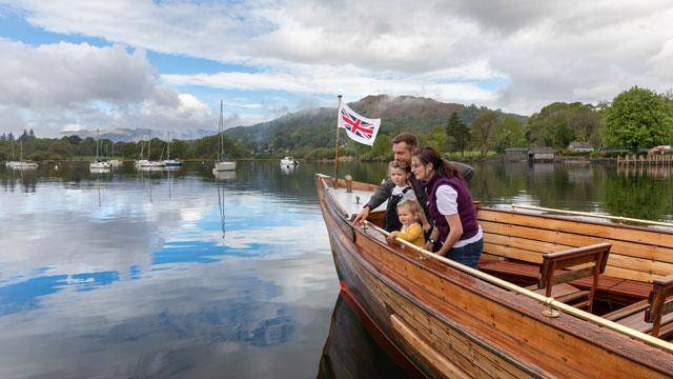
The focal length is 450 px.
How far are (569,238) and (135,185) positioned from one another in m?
44.3

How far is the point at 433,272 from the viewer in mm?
4656

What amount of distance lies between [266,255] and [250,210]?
10955 mm

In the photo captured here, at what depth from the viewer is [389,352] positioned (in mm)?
7133

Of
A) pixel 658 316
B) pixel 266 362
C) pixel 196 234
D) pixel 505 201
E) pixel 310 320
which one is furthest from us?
pixel 505 201

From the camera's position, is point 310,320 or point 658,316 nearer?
point 658,316

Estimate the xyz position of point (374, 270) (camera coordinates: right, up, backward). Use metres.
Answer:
(0.54, -1.13, -6.34)

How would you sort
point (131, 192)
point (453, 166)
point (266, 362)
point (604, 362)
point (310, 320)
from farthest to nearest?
point (131, 192) > point (310, 320) > point (266, 362) > point (453, 166) > point (604, 362)

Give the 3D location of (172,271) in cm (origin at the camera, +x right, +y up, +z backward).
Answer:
(-426, -213, -1177)

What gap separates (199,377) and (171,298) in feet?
11.9

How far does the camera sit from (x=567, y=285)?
581 cm

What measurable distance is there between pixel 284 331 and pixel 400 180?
346 cm

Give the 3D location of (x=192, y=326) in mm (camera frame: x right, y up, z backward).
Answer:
(-2567, -2455, -8070)

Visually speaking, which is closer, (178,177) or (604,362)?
(604,362)

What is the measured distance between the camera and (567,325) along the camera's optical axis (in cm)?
328

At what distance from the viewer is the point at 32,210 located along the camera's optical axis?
24.1 m

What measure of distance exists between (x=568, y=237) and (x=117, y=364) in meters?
7.00

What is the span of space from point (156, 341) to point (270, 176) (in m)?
56.9

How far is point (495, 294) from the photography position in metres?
3.92

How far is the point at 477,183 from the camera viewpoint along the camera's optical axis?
4378 centimetres

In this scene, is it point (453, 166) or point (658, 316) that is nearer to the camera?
point (658, 316)

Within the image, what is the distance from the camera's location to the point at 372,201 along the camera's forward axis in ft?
24.0

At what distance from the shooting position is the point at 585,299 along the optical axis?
18.5 ft
